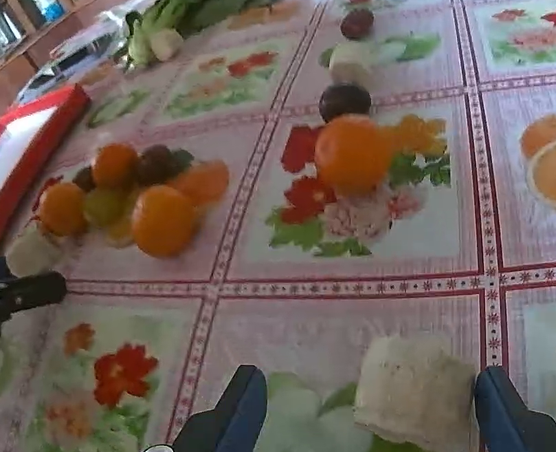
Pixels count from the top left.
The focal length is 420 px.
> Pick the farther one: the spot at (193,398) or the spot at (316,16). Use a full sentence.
Depth comparison of the spot at (193,398) and the spot at (316,16): the farther is the spot at (316,16).
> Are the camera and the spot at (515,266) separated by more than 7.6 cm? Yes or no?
Yes
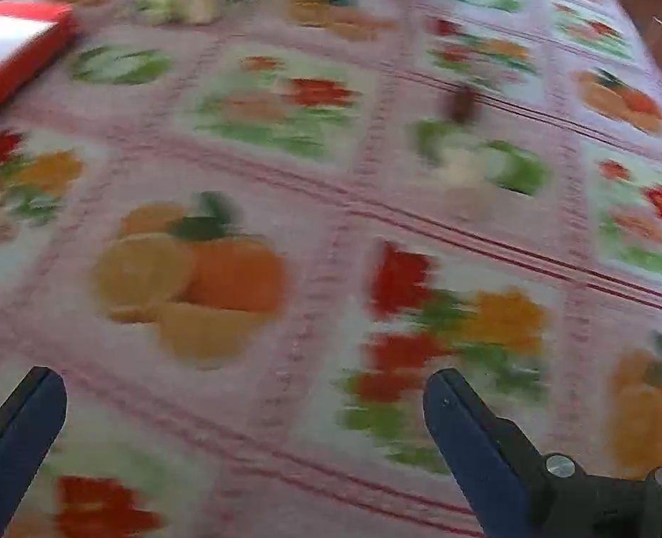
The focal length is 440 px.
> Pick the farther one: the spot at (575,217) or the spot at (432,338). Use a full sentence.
Depth comparison of the spot at (575,217) and the spot at (432,338): the farther is the spot at (575,217).
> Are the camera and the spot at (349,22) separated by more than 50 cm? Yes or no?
No
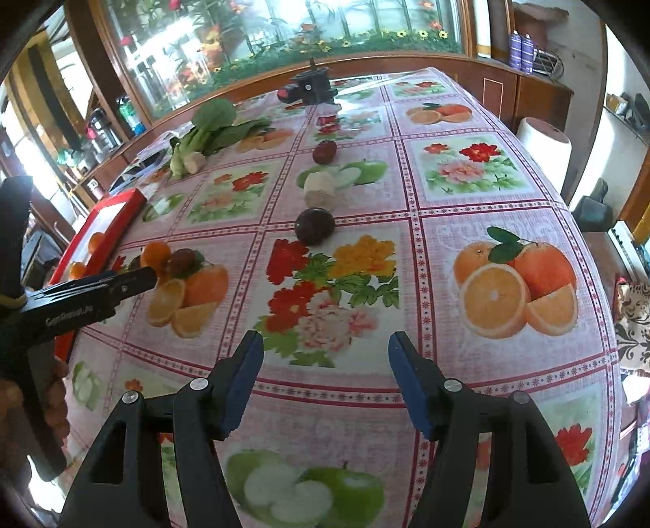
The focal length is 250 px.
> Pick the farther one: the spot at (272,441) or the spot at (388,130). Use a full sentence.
Depth comparison of the spot at (272,441) and the spot at (388,130): the farther is the spot at (388,130).
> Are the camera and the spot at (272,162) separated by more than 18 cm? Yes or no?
Yes
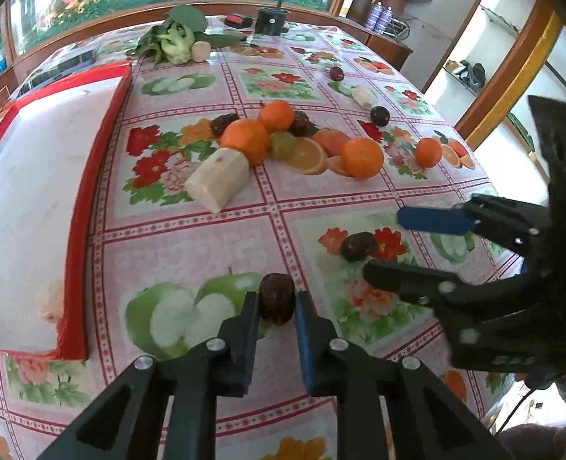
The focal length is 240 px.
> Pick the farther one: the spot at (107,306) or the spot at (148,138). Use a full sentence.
Depth comparison of the spot at (107,306) and the spot at (148,138): the farther is the spot at (148,138).
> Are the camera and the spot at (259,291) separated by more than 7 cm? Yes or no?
Yes
